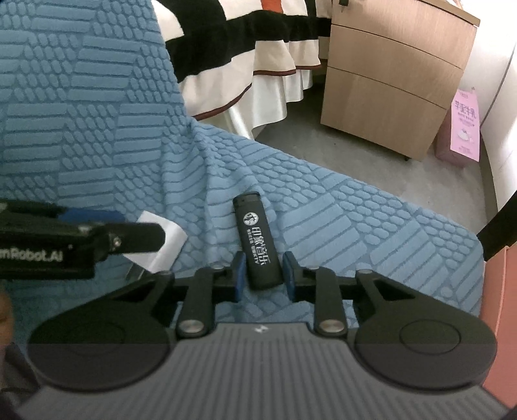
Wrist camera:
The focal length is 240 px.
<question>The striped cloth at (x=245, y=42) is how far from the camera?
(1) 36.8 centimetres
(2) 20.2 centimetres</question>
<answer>(1)</answer>
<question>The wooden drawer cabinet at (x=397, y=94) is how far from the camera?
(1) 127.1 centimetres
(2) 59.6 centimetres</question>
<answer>(2)</answer>
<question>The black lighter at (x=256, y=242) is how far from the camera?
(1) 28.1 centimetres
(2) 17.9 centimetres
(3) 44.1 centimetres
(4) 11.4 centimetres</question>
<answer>(2)</answer>
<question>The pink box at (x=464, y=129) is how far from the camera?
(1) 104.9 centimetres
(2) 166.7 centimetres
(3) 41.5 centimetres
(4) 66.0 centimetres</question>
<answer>(4)</answer>
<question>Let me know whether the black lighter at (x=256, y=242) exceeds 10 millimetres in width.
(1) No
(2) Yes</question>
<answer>(2)</answer>
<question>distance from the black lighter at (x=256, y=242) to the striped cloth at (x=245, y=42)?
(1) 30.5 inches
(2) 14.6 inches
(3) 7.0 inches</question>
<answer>(2)</answer>
